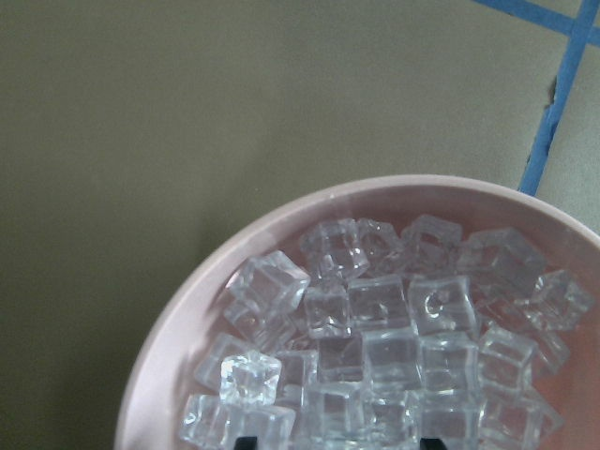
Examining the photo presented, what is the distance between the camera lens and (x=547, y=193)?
24.6cm

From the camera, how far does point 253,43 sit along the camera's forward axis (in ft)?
0.776

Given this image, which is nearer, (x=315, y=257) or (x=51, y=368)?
(x=315, y=257)

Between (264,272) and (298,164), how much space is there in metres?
0.081

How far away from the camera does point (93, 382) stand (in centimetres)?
24.1

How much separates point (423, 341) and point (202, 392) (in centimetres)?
10.0

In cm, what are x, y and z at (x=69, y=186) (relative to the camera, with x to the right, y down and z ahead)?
(-12.6, -2.0, 23.6)

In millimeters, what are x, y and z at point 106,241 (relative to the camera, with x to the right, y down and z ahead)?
(-107, 10, 238)

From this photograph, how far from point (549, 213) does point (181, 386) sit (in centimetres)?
15.8

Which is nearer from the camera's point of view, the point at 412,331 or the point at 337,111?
the point at 412,331

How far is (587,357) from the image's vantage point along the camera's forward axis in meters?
0.187

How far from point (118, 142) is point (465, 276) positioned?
18.9 cm

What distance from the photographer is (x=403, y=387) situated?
0.597ft

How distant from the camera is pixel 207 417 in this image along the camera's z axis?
186 mm

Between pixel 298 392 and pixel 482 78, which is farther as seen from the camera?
pixel 482 78

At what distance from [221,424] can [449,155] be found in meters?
0.180

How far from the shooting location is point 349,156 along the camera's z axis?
0.790 feet

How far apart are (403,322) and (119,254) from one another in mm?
156

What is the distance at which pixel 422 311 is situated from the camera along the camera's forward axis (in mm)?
183

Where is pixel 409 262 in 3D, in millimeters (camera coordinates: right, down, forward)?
(47, 17, 189)

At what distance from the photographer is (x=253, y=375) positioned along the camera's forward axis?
0.178 m
